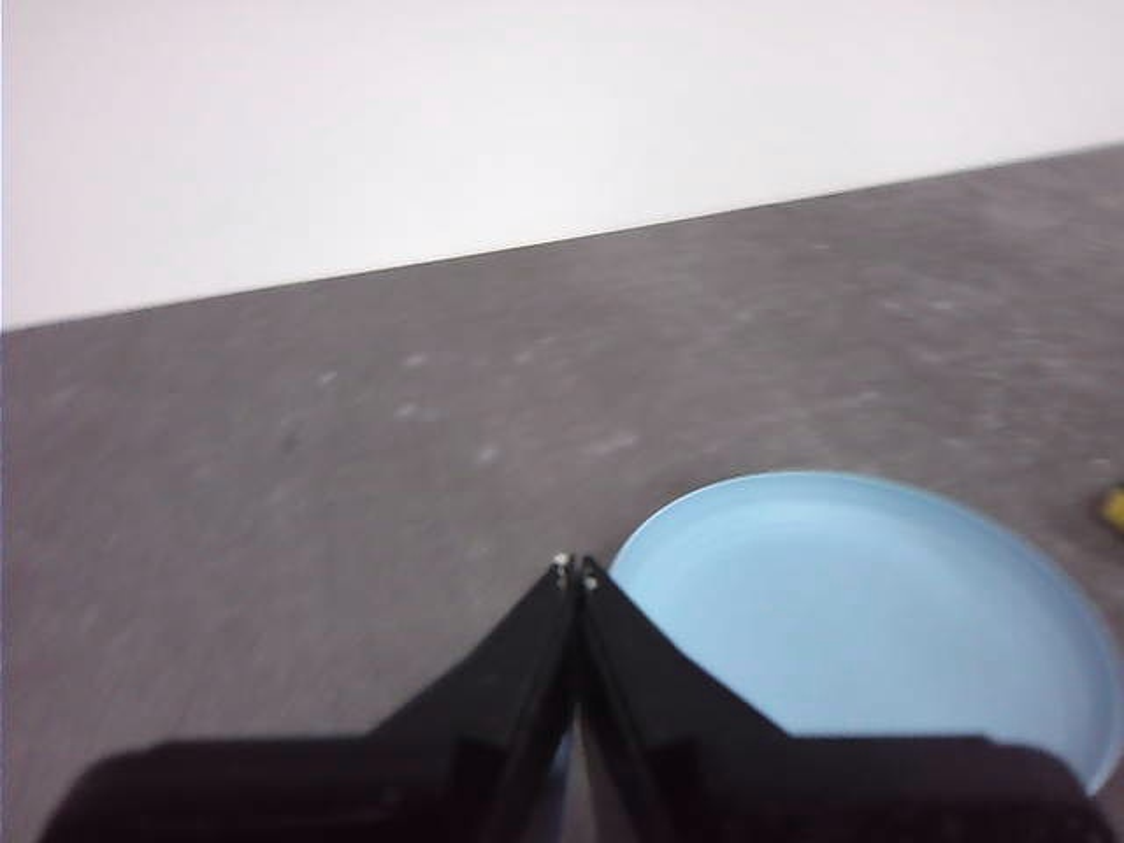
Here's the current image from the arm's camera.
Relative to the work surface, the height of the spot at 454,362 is 0mm.
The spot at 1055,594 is 16mm above the work surface.
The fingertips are 184mm off the work surface.
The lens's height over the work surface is 279mm.
